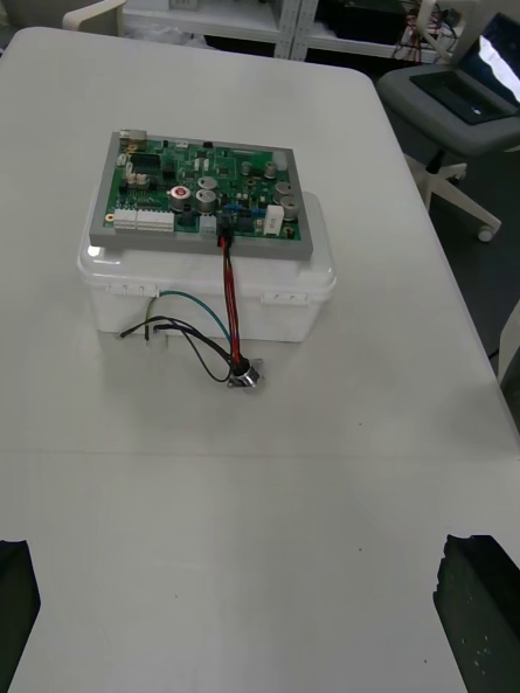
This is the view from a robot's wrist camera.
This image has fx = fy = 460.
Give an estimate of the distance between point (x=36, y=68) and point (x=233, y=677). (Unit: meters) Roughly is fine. 0.96 m
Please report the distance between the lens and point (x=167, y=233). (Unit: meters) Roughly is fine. 0.39 m
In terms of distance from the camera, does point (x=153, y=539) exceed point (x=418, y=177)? no
